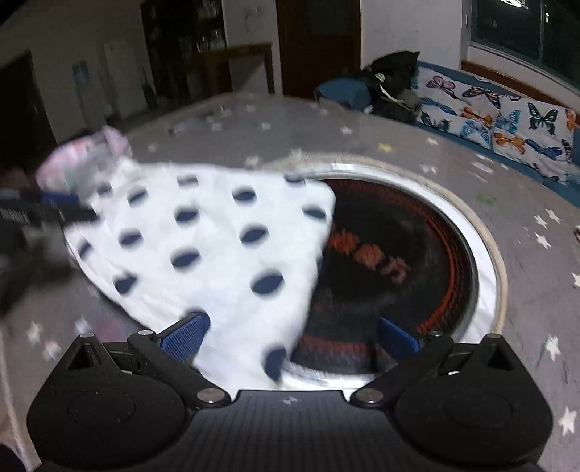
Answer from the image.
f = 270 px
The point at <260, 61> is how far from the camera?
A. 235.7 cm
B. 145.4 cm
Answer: A.
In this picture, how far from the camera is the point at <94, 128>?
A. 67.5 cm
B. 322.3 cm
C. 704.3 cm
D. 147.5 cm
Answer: B.
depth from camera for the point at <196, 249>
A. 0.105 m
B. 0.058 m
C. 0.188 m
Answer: C.
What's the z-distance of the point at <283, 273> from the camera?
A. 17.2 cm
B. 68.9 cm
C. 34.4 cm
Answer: A.
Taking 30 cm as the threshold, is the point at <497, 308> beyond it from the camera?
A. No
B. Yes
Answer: A.
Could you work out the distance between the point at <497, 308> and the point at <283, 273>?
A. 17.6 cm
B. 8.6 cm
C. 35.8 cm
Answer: A.
